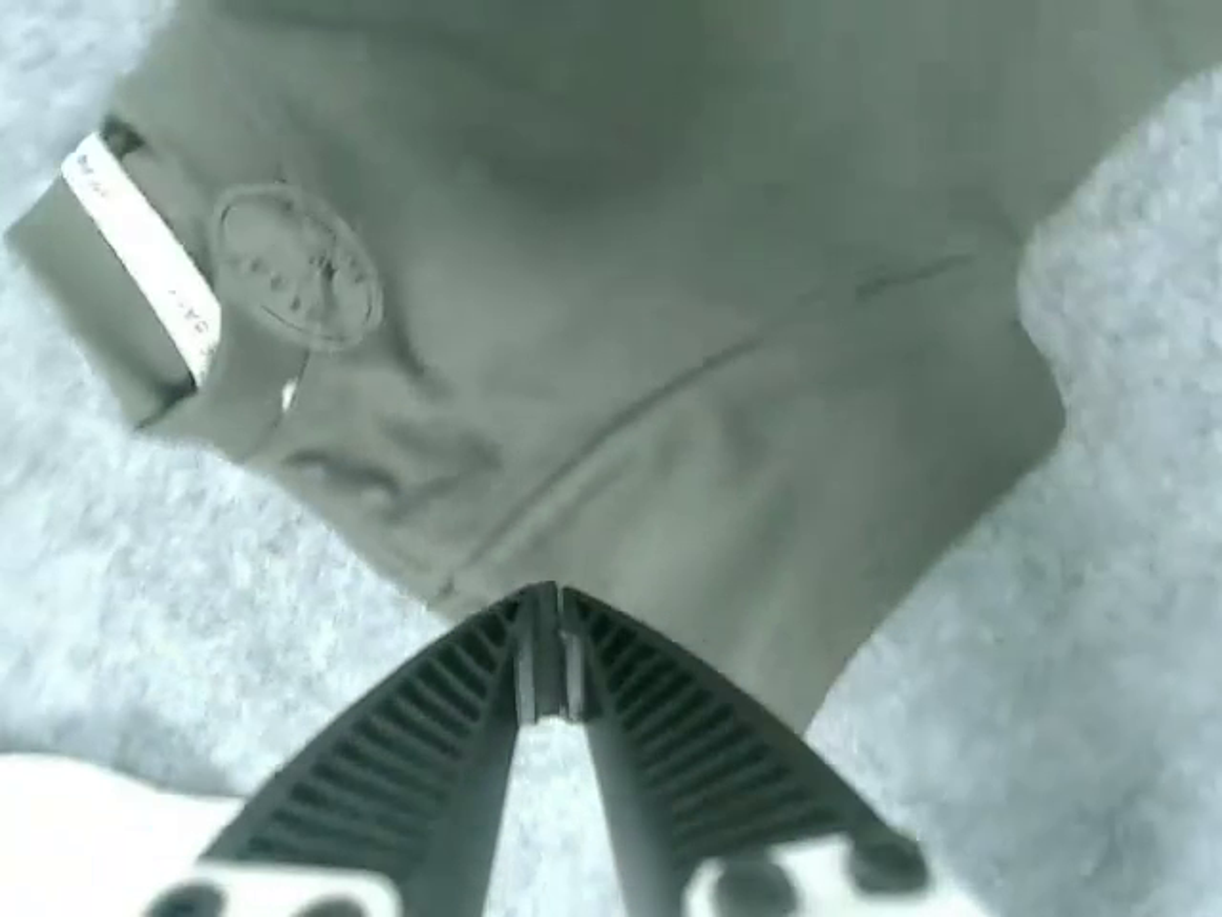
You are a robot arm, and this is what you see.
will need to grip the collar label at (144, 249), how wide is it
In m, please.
0.012 metres
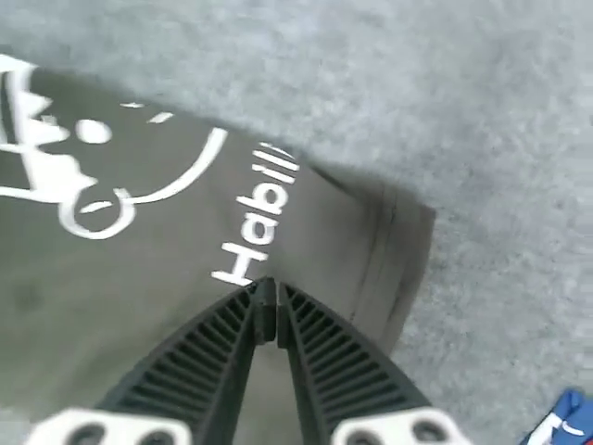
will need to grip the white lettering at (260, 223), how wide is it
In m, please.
0.016 metres
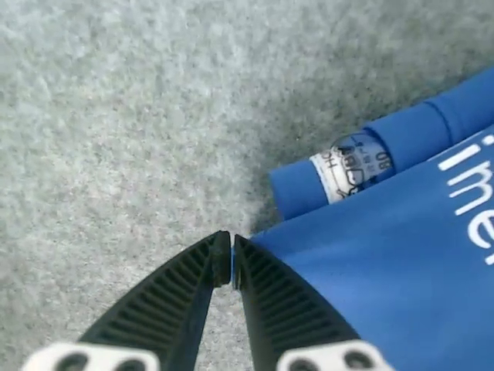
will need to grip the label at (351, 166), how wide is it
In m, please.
0.025 metres
